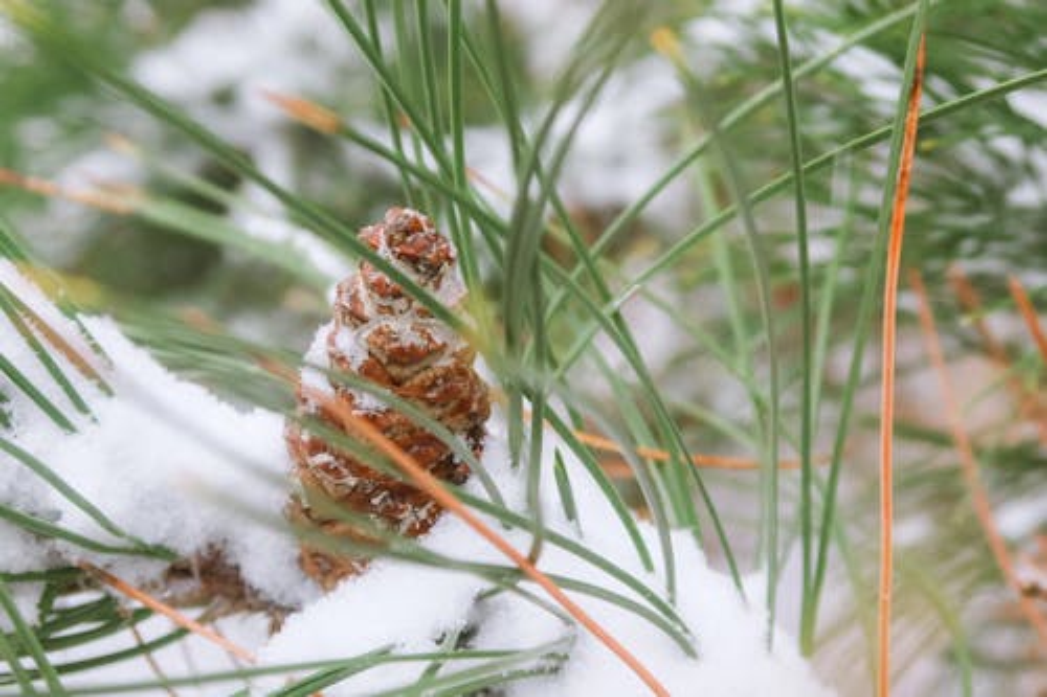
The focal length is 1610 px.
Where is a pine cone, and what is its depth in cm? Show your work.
Position in the image: (398, 367)
Endpoints: (331, 585), (424, 216)
Span in pixels = √((424 - 331)² + (585 - 216)²) = 381 px
Physical span ≈ 5.2 cm
Distance from the camera = focal length × physical span / span in pixels = 1610 × 5.2 / 381 = 22.0 cm
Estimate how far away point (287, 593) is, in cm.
24.6
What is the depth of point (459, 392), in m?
0.221
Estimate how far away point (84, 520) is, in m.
0.230
